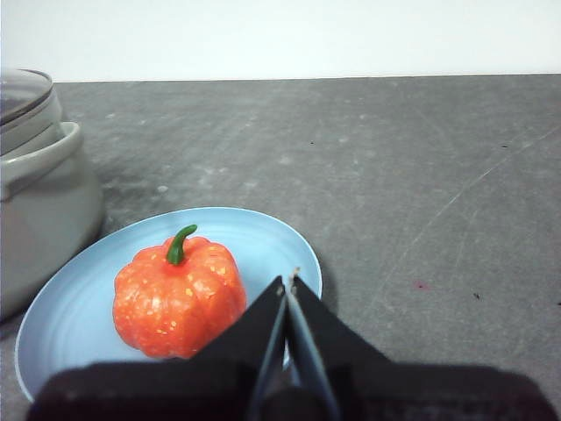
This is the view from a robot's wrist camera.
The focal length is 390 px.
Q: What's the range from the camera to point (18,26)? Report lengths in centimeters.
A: 85.1 cm
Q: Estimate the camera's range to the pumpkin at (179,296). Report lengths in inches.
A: 8.8 in
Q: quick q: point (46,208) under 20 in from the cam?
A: yep
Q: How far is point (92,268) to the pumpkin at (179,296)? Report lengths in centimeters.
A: 13.3 cm
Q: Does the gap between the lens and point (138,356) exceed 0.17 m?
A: yep
